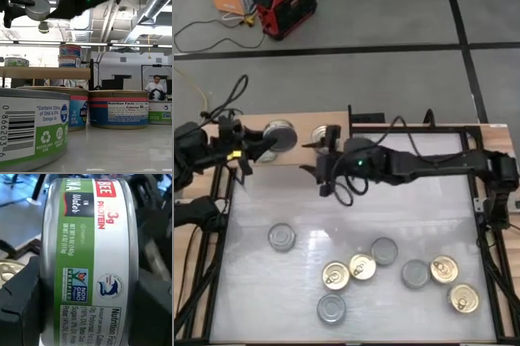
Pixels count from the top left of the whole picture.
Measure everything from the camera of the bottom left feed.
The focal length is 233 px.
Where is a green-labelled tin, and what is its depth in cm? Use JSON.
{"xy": [89, 262], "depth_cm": 7.8}
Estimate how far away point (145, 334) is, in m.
0.071
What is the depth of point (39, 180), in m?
3.987
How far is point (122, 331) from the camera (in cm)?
8.3
